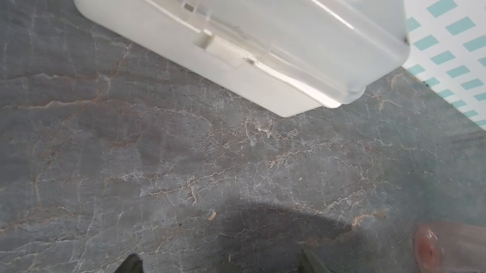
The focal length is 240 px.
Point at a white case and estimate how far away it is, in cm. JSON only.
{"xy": [268, 2], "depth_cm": 16.0}
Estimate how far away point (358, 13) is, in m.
0.16
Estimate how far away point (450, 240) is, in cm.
33.7
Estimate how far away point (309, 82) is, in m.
0.21
